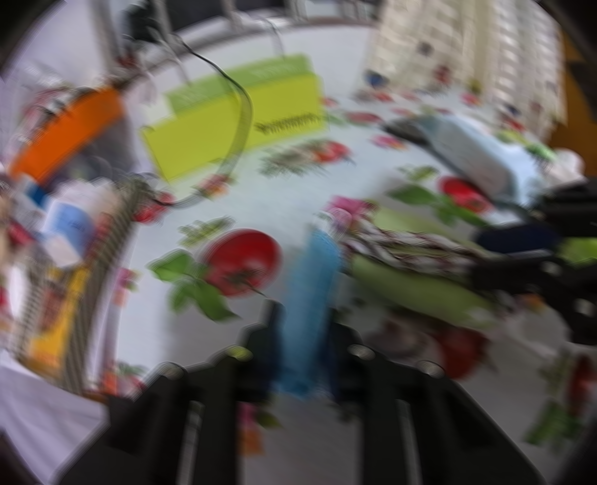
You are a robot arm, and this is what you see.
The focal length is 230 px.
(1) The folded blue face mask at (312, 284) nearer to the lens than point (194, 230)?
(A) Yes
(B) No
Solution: A
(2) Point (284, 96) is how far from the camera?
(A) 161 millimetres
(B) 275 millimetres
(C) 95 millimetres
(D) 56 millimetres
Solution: B
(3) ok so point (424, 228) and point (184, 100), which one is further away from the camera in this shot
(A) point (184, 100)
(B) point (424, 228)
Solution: A
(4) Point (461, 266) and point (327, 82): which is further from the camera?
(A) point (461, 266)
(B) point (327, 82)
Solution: B
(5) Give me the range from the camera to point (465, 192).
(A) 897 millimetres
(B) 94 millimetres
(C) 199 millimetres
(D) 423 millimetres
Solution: C
